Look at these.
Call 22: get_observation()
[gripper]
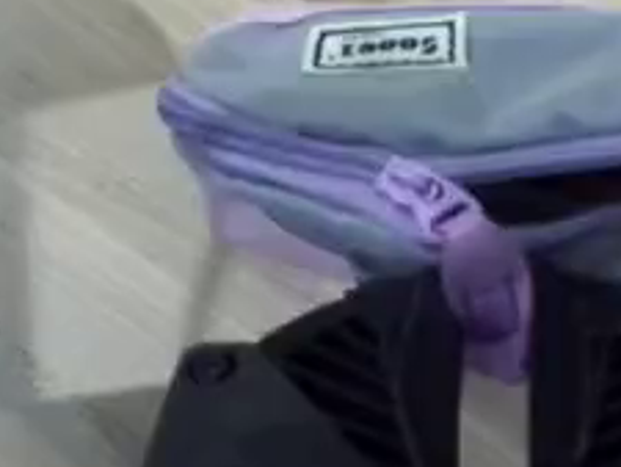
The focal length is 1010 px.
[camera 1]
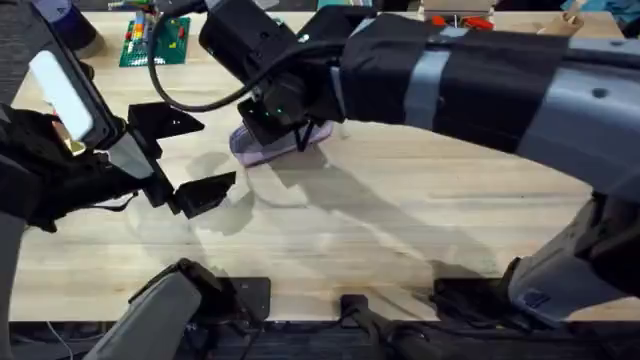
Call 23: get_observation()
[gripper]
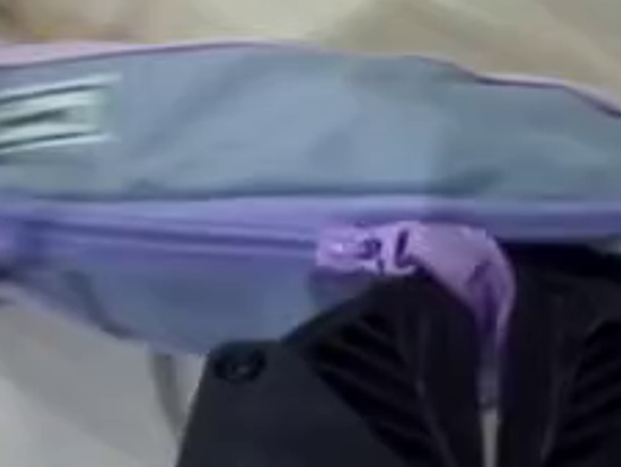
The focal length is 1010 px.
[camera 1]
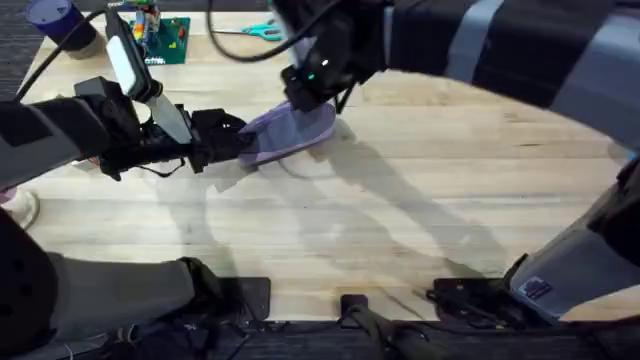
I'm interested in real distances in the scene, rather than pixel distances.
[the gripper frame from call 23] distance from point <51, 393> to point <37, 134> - 11.5 centimeters.
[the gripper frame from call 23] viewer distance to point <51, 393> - 32.7 centimeters.
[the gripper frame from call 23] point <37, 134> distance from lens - 23.8 centimeters.
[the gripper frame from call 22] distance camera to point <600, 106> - 20.6 centimeters.
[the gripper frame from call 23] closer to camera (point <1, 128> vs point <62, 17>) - Point <1, 128>.
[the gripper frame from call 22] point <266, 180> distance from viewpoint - 23.3 centimeters.
